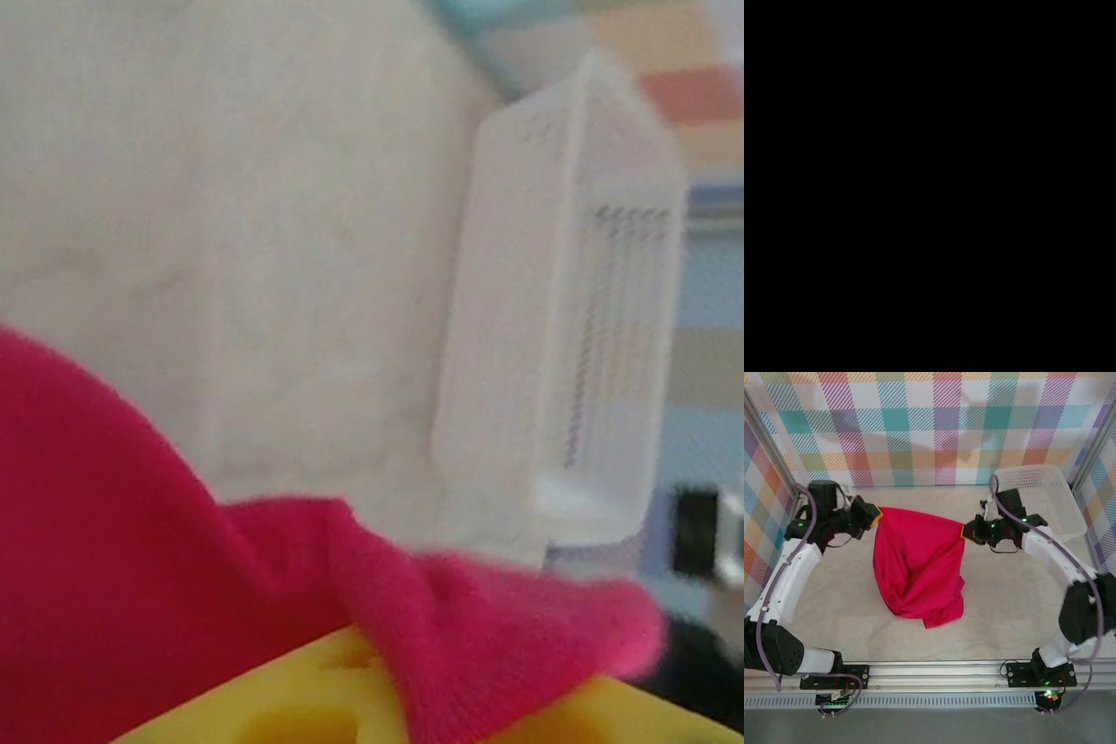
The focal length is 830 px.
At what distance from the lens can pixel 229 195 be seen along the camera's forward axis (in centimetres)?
44.5

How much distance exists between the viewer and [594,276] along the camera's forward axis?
0.780m

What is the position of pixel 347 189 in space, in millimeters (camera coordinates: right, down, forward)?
(-15, -116, 524)

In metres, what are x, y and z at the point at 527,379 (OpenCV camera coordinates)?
(0.103, 0.005, 0.548)

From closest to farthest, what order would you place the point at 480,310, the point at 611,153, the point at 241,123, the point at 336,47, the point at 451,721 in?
1. the point at 451,721
2. the point at 241,123
3. the point at 336,47
4. the point at 480,310
5. the point at 611,153

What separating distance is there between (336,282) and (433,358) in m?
0.130

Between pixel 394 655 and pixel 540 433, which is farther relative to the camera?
pixel 540 433

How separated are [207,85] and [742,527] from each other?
0.331 m

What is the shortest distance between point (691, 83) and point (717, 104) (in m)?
0.037

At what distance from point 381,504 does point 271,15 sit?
0.323 m

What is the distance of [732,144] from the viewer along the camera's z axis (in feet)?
2.425

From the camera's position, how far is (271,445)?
48.9 centimetres

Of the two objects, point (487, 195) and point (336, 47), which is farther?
point (487, 195)

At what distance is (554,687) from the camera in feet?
0.236

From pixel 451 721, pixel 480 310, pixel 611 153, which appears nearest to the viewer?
pixel 451 721

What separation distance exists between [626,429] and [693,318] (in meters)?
0.193

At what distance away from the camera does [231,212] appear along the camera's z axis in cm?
44.6

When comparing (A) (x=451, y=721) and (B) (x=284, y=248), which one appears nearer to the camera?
(A) (x=451, y=721)

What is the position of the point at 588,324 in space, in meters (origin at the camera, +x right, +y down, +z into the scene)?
(0.205, -0.045, 0.777)

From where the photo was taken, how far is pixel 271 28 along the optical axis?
0.458 m

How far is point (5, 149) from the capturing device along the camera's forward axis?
1.126 ft

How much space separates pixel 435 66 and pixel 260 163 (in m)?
0.202

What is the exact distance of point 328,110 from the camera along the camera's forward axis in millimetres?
504
